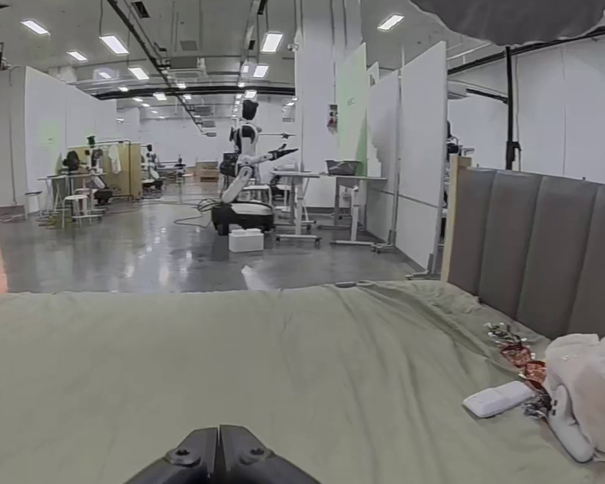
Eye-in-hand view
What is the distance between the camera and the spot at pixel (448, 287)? 3.4 ft.
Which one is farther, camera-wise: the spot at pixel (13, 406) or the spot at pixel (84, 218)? The spot at pixel (84, 218).
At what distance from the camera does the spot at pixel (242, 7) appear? 21.1 ft.
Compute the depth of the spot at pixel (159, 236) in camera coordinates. 13.3 ft.
